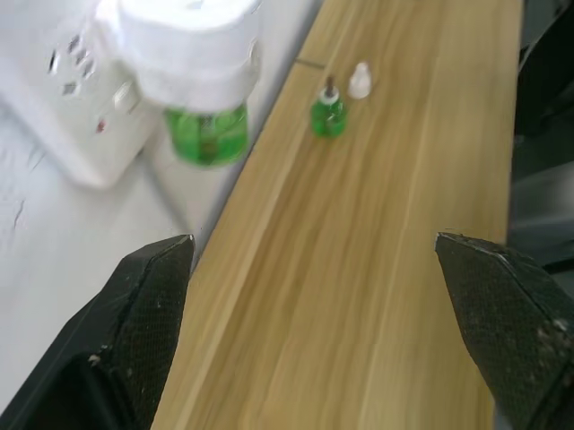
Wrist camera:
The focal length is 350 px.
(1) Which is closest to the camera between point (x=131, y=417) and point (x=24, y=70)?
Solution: Point (x=131, y=417)
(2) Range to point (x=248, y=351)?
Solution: 31.0cm
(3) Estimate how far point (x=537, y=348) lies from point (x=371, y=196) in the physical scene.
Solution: 31.8cm
